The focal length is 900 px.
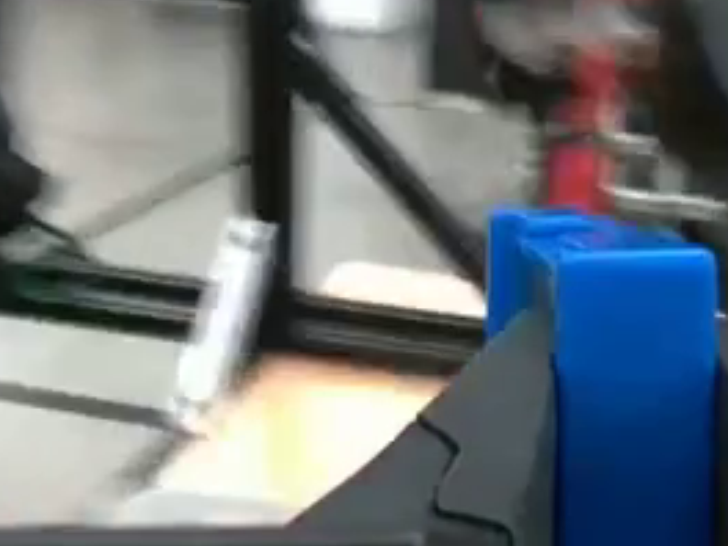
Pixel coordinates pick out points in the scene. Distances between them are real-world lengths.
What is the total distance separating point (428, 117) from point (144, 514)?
3598mm

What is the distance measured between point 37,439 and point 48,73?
283.2 centimetres

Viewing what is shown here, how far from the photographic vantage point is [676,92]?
223mm

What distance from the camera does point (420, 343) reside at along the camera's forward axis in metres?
0.664

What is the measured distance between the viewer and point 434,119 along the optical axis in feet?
12.632

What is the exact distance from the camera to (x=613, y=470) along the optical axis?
0.086m

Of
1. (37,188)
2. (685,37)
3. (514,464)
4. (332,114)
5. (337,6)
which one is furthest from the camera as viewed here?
(337,6)

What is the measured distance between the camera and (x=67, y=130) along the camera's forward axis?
379.9 cm

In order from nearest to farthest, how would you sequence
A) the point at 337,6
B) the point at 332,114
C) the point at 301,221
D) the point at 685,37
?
the point at 685,37 → the point at 332,114 → the point at 301,221 → the point at 337,6

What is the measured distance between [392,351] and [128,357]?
193.2cm

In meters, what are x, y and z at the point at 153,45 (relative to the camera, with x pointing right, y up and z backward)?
(-1.109, 1.237, -4.990)

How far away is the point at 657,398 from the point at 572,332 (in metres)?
0.011

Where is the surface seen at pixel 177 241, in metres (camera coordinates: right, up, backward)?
(-0.572, 0.110, -3.001)

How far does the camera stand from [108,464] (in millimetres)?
2057

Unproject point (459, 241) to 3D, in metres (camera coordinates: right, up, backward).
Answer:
(0.067, 0.022, -0.611)

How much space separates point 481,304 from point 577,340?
640 mm

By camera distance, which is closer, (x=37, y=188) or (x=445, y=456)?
(x=445, y=456)

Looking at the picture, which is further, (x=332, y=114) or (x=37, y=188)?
(x=37, y=188)

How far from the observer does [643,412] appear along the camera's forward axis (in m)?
0.085

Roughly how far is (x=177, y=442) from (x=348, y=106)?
23.8 cm

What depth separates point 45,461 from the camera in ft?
6.818

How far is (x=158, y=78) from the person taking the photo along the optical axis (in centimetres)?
450.1

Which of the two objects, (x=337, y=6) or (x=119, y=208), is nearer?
(x=119, y=208)
